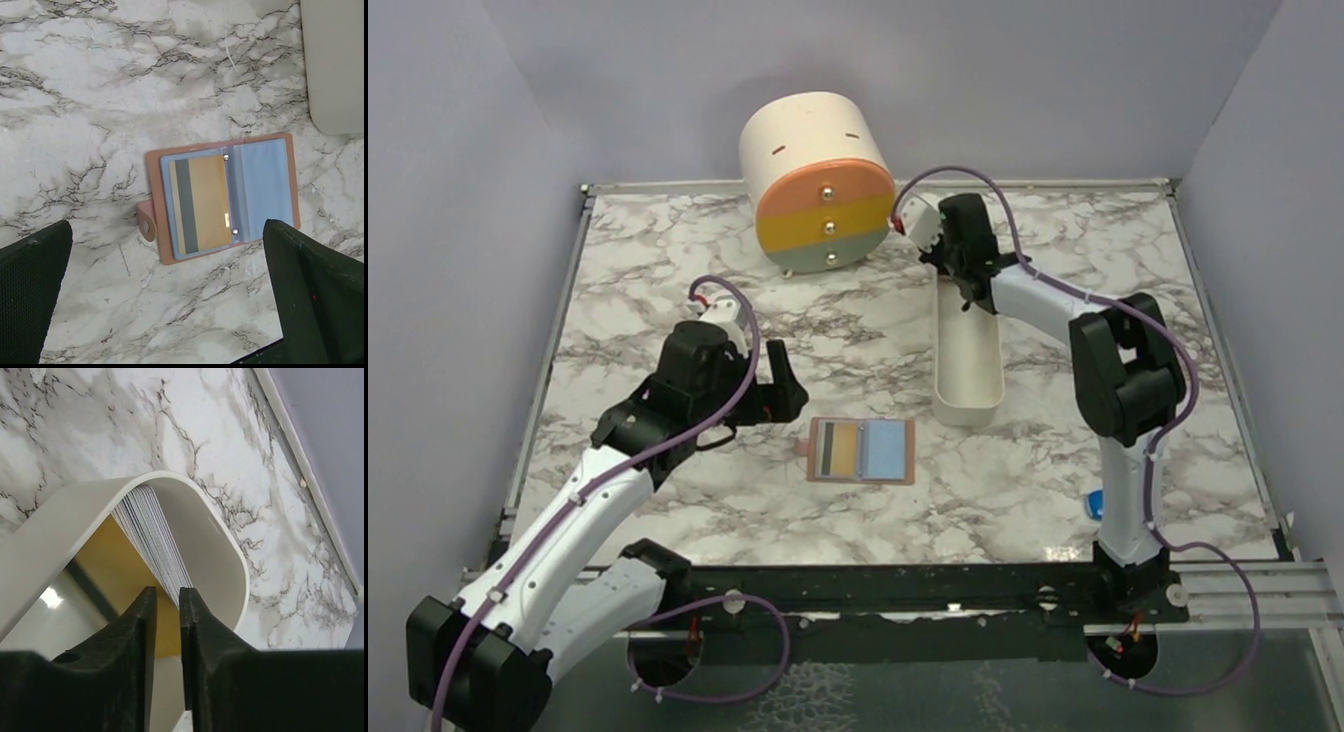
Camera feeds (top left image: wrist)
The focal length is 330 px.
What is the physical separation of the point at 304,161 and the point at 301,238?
0.265m

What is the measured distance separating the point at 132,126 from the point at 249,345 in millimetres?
252

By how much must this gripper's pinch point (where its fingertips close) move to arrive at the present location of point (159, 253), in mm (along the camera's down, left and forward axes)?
(45, 14, 149)

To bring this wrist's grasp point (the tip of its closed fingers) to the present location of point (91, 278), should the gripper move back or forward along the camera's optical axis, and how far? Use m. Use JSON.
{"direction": "forward", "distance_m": 0.126}

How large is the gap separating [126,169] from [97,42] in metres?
0.107

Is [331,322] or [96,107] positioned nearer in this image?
[331,322]

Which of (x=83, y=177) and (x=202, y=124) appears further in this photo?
(x=202, y=124)

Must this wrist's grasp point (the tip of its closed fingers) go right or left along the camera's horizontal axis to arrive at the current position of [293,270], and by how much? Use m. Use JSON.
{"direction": "right", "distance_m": 0.045}

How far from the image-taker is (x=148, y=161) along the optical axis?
0.288 metres

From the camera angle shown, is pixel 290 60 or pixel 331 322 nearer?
pixel 331 322

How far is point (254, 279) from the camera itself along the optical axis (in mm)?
339

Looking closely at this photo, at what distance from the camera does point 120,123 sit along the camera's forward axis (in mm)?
280

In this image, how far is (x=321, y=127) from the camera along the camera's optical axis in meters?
0.355

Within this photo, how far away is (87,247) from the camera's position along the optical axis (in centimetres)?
27.3

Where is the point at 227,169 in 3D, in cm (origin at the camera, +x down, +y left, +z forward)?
(-1.2, -4.3, 31.1)

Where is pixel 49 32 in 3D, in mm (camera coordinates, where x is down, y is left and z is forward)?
(-117, 103, 256)

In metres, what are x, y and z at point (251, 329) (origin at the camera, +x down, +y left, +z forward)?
(0.155, -0.073, 0.340)

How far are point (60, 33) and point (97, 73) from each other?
0.040 m

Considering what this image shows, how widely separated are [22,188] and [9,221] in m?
0.027

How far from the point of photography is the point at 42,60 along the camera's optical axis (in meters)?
0.255

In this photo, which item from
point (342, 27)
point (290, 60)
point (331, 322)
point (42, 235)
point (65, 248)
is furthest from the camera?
point (290, 60)

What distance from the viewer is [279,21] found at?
34.0 centimetres

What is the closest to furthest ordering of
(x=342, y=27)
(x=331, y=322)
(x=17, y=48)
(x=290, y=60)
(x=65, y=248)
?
(x=331, y=322), (x=65, y=248), (x=17, y=48), (x=342, y=27), (x=290, y=60)

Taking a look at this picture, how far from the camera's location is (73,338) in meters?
0.271

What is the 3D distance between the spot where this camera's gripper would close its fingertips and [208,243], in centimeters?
16.4

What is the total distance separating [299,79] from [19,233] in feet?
1.016

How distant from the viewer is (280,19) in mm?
341
